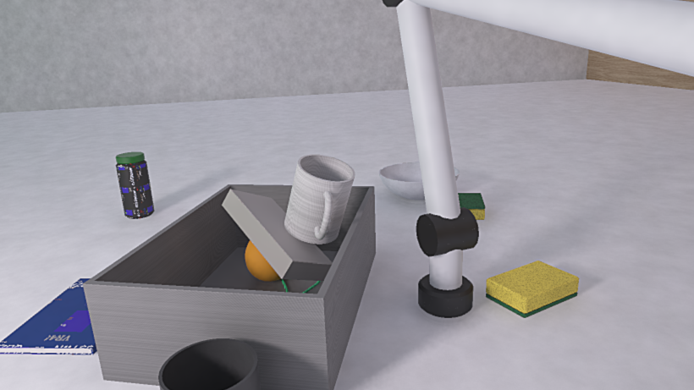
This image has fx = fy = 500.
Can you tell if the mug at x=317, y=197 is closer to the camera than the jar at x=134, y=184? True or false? True
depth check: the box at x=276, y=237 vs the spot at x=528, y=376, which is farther The box at x=276, y=237
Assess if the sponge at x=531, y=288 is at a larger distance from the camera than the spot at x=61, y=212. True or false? False
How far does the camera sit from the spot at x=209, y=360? Approx. 49.0 centimetres
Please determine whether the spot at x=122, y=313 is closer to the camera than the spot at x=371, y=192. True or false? True
